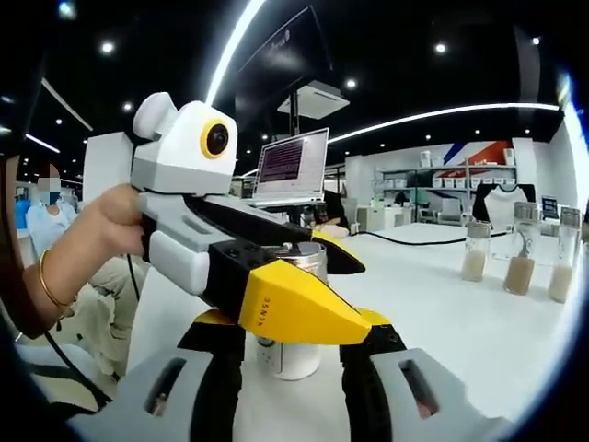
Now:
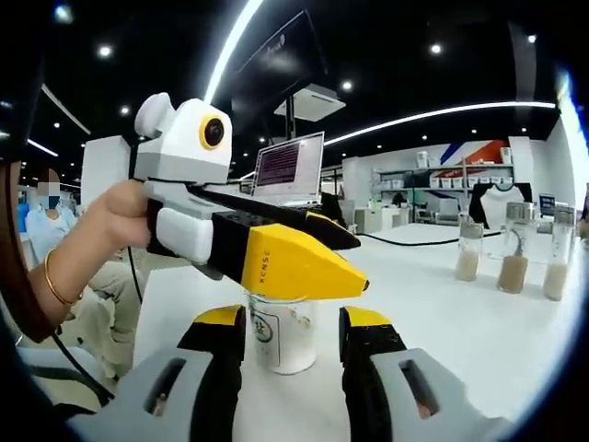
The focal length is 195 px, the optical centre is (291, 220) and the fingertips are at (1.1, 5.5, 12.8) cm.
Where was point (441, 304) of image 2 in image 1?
[447, 305]
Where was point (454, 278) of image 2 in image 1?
[460, 279]
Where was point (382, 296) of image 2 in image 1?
[384, 295]
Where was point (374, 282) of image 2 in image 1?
[376, 283]
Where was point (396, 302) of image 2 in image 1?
[398, 302]
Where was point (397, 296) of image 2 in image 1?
[402, 296]
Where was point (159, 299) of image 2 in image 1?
[157, 297]
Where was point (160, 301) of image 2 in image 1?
[158, 298]
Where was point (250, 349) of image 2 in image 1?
[251, 354]
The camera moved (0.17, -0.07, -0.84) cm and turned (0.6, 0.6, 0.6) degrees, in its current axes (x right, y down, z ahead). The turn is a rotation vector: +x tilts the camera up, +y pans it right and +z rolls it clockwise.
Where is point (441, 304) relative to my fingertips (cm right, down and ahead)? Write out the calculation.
In image 1: (447, 305)
Lens distortion: too large to triangulate
Depth ≈ 16.3 cm
Right of the camera ≈ 17.7 cm
Down from the camera ≈ 9.9 cm
Offset = (right, down, depth) - fingertips = (17.7, 9.9, 16.3) - (1.1, 5.5, 12.8) = (16.6, 4.4, 3.5) cm
Between the fingers? no
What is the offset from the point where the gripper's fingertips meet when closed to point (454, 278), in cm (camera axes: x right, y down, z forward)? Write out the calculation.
In image 1: (460, 279)
Lens distortion: too large to triangulate
Depth ≈ 22.0 cm
Right of the camera ≈ 26.1 cm
Down from the camera ≈ 9.3 cm
Offset = (right, down, depth) - fingertips = (26.1, 9.3, 22.0) - (1.1, 5.5, 12.8) = (25.0, 3.8, 9.2) cm
Between the fingers? no
